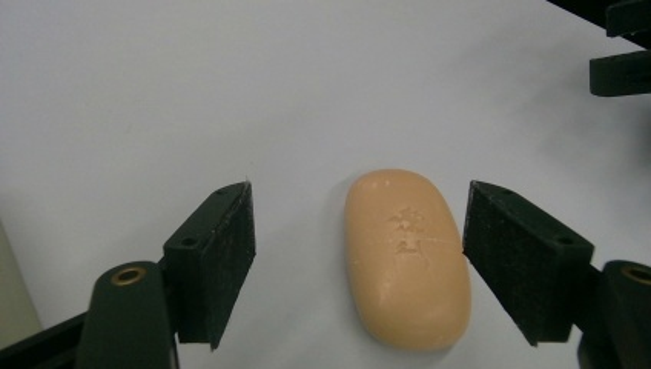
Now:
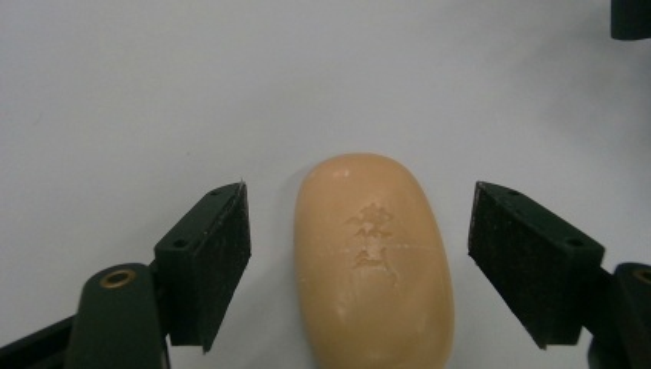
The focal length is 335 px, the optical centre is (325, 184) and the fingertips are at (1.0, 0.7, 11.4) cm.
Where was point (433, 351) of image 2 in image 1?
[457, 321]
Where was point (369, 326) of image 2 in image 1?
[409, 297]
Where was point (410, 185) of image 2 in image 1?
[436, 194]
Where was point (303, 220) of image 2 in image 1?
[353, 217]
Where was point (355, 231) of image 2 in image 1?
[396, 226]
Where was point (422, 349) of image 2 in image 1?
[449, 320]
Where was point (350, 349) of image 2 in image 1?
[395, 314]
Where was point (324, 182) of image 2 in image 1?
[369, 189]
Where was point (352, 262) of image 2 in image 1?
[394, 249]
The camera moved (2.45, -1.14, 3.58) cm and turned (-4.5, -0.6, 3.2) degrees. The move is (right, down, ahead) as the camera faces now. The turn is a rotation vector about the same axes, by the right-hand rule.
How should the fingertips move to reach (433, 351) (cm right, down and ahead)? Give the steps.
Match in image 1: (457, 321)
Lens distortion: small
Corrected for the turn = (457, 321) rotated by (4.5, 0.6, -3.2) degrees = (464, 284)
Disparity in y = 284 − 351 = -67 px
Pixels from centre = 284 − 184 = 100 px
Depth = (focal length × move down − pixels from centre × move ahead) / disparity = (335 × (-1.14) − 100 × 3.58) / (-67) = (-381.9 − 358) / (-67) = -739.9 / (-67) = 11.0 cm
Right of the camera = (x − centre x) × depth / focal length = (433 − 325) × 11.0 / 335 = 3.5 cm
Down from the camera = (y − centre y) × depth / focal length = (351 − 184) × 11.0 / 335 = 5.5 cm
From the fingertips = (right, down, depth) − fingertips = (3.5, 5.5, 11.0) − (1.0, 0.7, 11.4) = (2.5, 4.8, -0.4) cm
Is that point where the fingertips would close? no
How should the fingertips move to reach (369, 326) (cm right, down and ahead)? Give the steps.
Match in image 1: (409, 297)
Lens distortion: small
Corrected for the turn = (409, 297) rotated by (4.5, 0.6, -3.2) degrees = (416, 264)
Disparity in y = 264 − 326 = -62 px
Pixels from centre = 264 − 184 = 80 px
Depth = (focal length × move down − pixels from centre × move ahead) / disparity = (335 × (-1.14) − 80 × 3.58) / (-62) = (-381.9 − 286.4) / (-62) = -668.3 / (-62) = 10.8 cm
Right of the camera = (x − centre x) × depth / focal length = (369 − 325) × 10.8 / 335 = 1.4 cm
Down from the camera = (y − centre y) × depth / focal length = (326 − 184) × 10.8 / 335 = 4.6 cm
From the fingertips = (right, down, depth) − fingertips = (1.4, 4.6, 10.8) − (1.0, 0.7, 11.4) = (0.4, 3.9, -0.6) cm
Is that point where the fingertips would close? no
